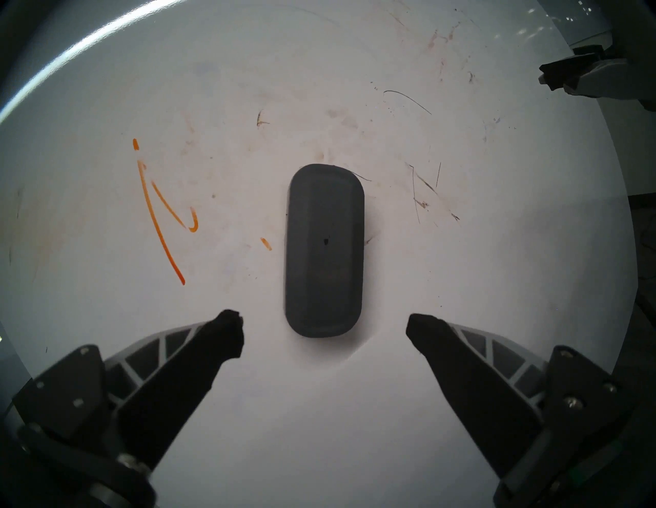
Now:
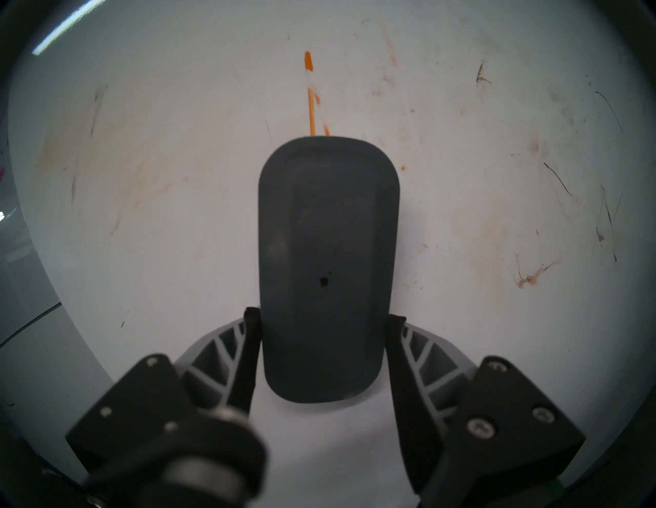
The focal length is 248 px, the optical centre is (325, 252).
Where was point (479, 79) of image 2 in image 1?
[259, 123]
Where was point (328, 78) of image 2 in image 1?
[150, 152]
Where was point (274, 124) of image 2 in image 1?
[119, 188]
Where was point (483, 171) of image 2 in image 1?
[279, 184]
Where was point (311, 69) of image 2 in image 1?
[137, 148]
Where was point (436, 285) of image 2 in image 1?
[269, 273]
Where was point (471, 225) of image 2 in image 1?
[282, 223]
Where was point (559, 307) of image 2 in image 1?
[402, 270]
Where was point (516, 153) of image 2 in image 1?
[304, 165]
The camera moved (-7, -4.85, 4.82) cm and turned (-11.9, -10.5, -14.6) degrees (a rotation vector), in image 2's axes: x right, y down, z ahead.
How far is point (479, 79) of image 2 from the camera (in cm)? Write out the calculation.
Same point in image 1: (259, 123)
Lens distortion: too large to triangulate
Depth by eye ≈ 11.5 cm
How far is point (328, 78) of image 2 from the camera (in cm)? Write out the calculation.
Same point in image 1: (150, 152)
Lens distortion: too large to triangulate
Depth by eye ≈ 10.7 cm
